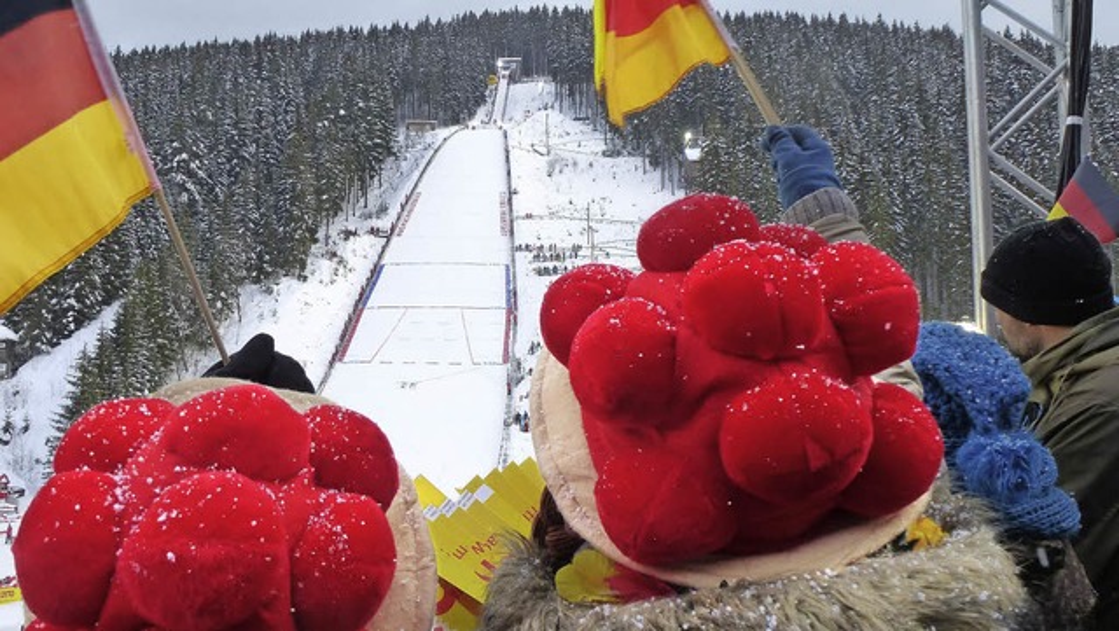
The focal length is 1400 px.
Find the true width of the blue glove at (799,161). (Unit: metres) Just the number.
0.11
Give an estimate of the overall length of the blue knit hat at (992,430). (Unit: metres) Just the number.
0.28
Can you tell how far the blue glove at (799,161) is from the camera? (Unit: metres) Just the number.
2.05
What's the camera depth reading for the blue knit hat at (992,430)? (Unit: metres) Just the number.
1.57
